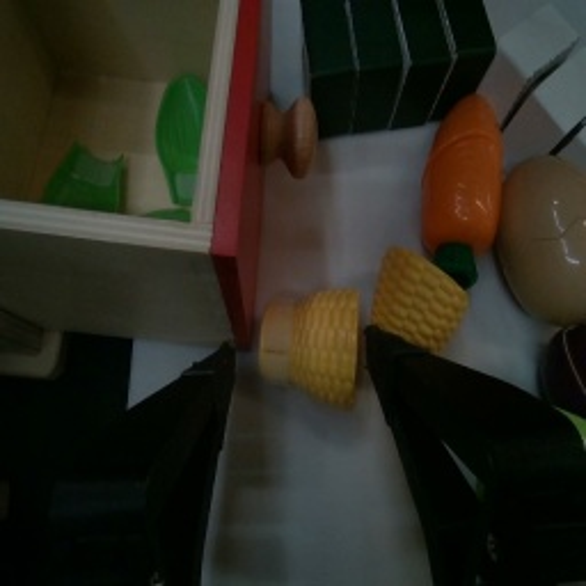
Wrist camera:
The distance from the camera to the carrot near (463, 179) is 14.7 cm.
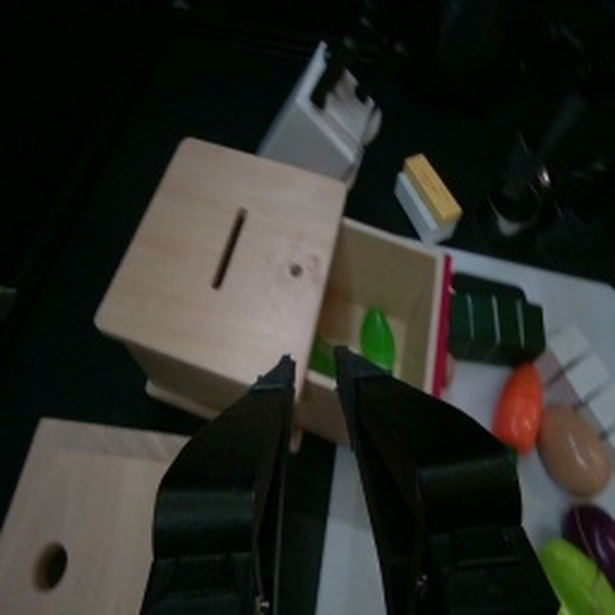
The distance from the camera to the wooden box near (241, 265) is 26.5 cm.
